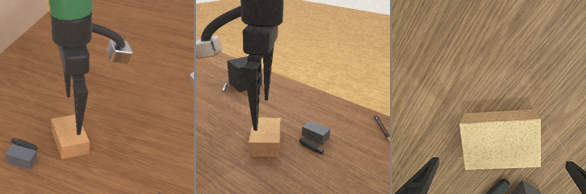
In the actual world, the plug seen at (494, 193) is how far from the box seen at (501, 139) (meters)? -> They're about 0.09 m apart.
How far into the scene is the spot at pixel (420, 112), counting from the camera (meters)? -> About 0.18 m from the camera.
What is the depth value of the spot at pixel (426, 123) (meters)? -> 0.18 m or so.
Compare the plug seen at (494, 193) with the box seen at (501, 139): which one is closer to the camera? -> The box is closest.
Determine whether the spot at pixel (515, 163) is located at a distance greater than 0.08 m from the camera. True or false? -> true
